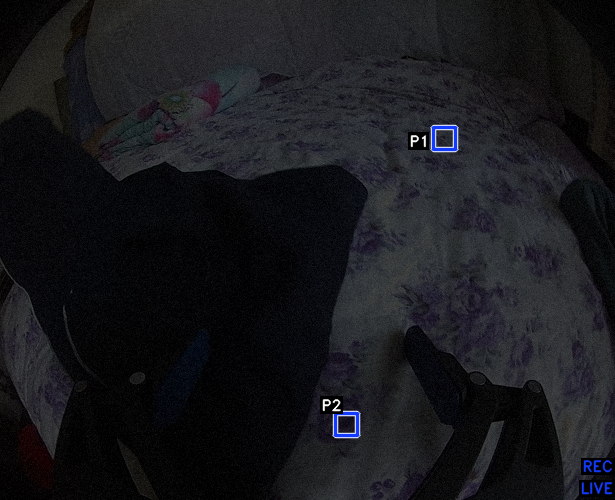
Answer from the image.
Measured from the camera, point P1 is 27.6 centimetres away.
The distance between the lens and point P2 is 8.0 centimetres.
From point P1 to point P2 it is 37.1 centimetres.
